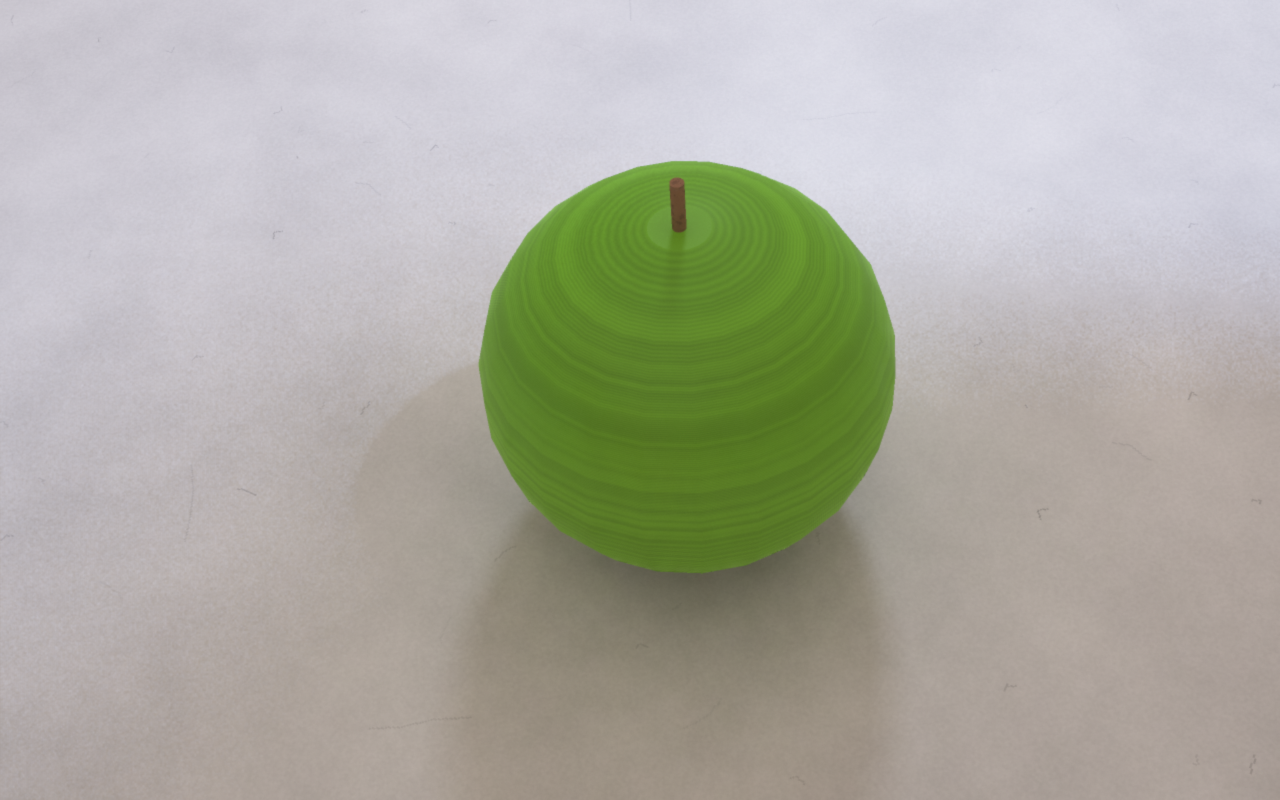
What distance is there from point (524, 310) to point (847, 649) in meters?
0.088

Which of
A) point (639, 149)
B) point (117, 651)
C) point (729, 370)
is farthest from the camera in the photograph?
point (639, 149)

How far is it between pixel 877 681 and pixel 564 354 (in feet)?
0.281

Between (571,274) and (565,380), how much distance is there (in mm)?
19

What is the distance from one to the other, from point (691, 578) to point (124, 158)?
19.2cm

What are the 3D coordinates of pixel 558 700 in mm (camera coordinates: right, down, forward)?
(-15, 55, 298)

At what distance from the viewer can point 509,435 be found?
0.934 ft

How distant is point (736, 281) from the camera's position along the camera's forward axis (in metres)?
0.269

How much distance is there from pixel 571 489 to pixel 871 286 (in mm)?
64

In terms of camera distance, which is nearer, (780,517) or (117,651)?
(780,517)

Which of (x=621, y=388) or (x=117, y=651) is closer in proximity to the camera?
(x=621, y=388)

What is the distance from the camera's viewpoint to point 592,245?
0.277m

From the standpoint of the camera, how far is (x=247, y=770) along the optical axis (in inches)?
11.53

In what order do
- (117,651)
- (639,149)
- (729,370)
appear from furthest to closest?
(639,149) > (117,651) > (729,370)

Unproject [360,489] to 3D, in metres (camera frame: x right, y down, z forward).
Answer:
(-0.057, 0.018, 0.333)

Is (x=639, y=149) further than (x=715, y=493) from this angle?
Yes

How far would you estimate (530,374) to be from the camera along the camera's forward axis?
0.905 ft

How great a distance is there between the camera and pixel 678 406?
0.265 m

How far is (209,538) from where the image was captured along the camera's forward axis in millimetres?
327

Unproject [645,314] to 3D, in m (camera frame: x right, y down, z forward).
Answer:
(0.001, -0.014, 0.267)

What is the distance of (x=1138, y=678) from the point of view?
0.294m

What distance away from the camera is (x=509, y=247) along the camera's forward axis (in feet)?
1.238

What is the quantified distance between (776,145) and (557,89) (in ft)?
0.197
